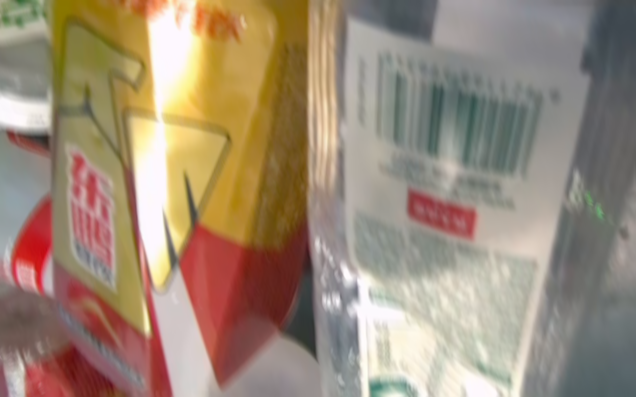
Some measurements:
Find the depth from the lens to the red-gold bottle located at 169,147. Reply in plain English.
Looks like 126 mm.
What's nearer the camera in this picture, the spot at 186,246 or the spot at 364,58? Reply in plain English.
The closer one is the spot at 364,58.
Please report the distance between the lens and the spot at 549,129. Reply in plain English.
Approximately 71 mm.
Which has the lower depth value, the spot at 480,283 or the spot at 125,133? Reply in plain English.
I'd say the spot at 480,283.
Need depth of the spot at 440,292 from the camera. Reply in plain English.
It's 99 mm away.
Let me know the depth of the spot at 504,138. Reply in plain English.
Roughly 75 mm from the viewpoint.
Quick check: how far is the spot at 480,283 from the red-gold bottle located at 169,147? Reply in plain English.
Close to 73 mm.
